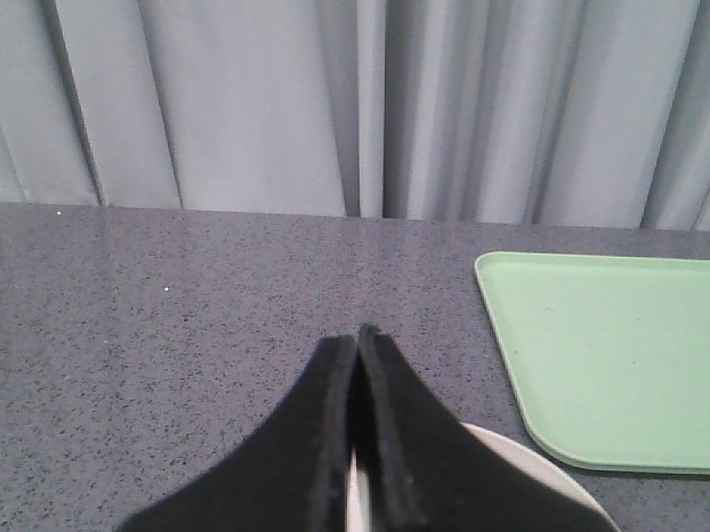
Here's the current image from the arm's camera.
80cm — is the spot at pixel (219, 425) closer than that to the camera?
(A) No
(B) Yes
(B) Yes
Give me the range from the camera to the spot at pixel (46, 323).
(A) 85.3cm
(B) 46.5cm
(C) 25.3cm
(D) 156.8cm
(B) 46.5cm
Tell me how far into the scene the spot at pixel (261, 238) sits, measured from the camera.
(A) 18.0cm
(B) 60.8cm
(C) 33.1cm
(B) 60.8cm
is the spot at pixel (179, 418) further away than 60cm from cam
(A) Yes
(B) No
(B) No
What's nearer the camera in this picture, the spot at pixel (90, 524) or the spot at pixel (346, 219)?
(A) the spot at pixel (346, 219)
(B) the spot at pixel (90, 524)
(B) the spot at pixel (90, 524)
Say the depth of the spot at pixel (330, 83).
(A) 60.1cm
(B) 32.9cm
(A) 60.1cm
